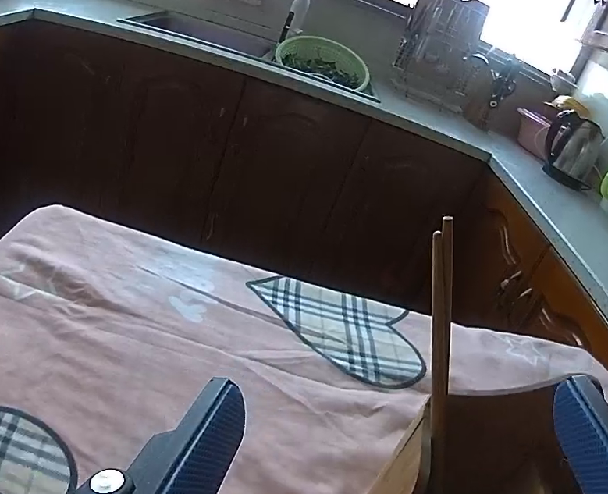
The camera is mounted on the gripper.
Depth to the spot at (x=588, y=289), please. Tell me briefly.
=> Close to 74.6 cm.
Estimate the camera's range to the pink-clothed bench at (x=79, y=346). Tell me briefly.
=> 32.8 cm from the camera.
How do the spot at (x=332, y=371) and the spot at (x=293, y=135) compare, which is closer to the camera? Answer in a sentence.
=> That's the spot at (x=332, y=371).
Estimate the distance from the camera to the spot at (x=426, y=239). Answer in a sentence.
=> That's 139.4 cm.
So how far is the pink-clothed bench at (x=79, y=346) from the spot at (x=386, y=361)? Answer in a sentence.
=> That's roughly 26.8 cm.
camera to the spot at (x=315, y=463) distance pls
Answer in a sentence.
=> That's 30.8 cm.
